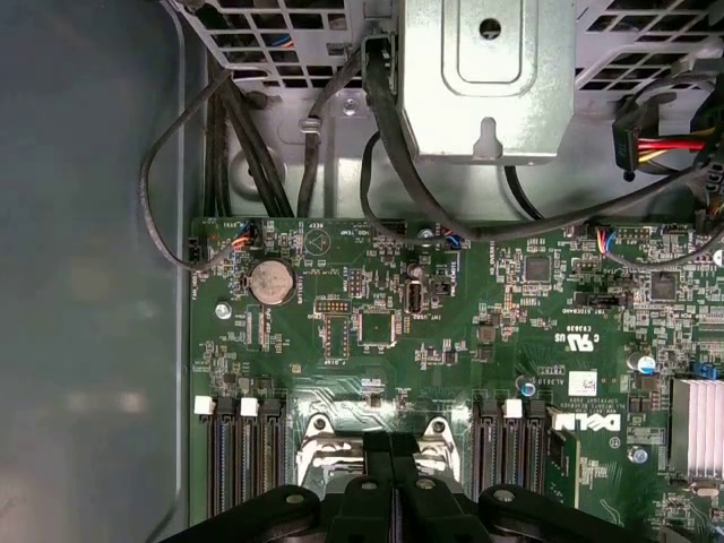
Input: What would you say the width of the coin battery @ (273, 284) is? No need to be exact. Answer in a sentence.
Output: The real width of the coin battery @ (273, 284) is roughly 2 cm.
Input: Estimate, in the real 3D scene, the distance from the metal drive cage @ (487, 79) to the coin battery @ (273, 284). No need to be exact. Answer in a sentence.
Output: The actual distance between the metal drive cage @ (487, 79) and the coin battery @ (273, 284) is close to 12 cm.
Input: So how far away from us is the coin battery @ (273, 284) in this picture? No need to be exact. Answer in a sentence.
Output: The coin battery @ (273, 284) appears at a camera distance of 20 cm.
